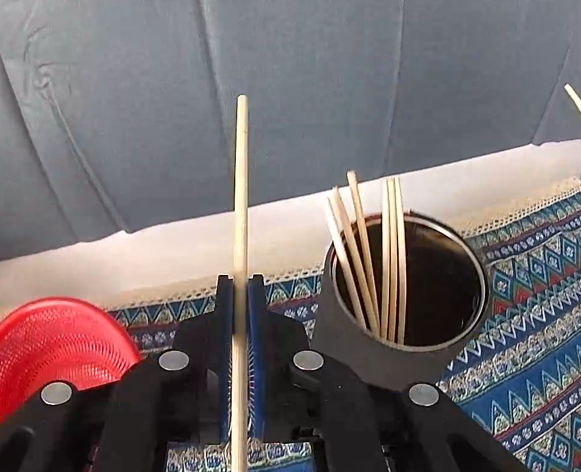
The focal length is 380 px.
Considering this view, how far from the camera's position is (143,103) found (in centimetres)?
32.6

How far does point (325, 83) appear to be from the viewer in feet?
1.214

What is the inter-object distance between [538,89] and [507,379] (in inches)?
17.20

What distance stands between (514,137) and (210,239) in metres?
0.518

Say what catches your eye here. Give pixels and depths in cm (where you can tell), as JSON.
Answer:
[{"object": "grey cloth backdrop", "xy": [238, 11], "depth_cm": 28.9}, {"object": "wooden chopstick", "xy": [239, 188]}, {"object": "black holder cup", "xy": [446, 290], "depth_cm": 25.6}, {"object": "red mesh basket", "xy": [43, 352]}]

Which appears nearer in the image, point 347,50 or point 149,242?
point 347,50

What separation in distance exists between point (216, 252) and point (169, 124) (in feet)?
0.546

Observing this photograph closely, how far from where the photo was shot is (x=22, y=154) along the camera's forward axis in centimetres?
31.8

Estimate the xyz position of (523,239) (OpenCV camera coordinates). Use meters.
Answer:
(0.323, 0.014, 0.446)

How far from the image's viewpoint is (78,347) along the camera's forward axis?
303mm

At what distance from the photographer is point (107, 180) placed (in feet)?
1.236

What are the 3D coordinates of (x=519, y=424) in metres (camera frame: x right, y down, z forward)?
(0.233, 0.191, 0.287)

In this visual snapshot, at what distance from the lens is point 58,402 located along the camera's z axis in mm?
62

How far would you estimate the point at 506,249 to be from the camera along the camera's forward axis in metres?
0.433

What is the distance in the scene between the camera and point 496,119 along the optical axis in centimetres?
49.5

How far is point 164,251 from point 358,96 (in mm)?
295

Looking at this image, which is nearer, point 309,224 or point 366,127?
point 366,127

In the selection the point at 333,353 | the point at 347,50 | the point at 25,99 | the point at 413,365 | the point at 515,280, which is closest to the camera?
the point at 413,365
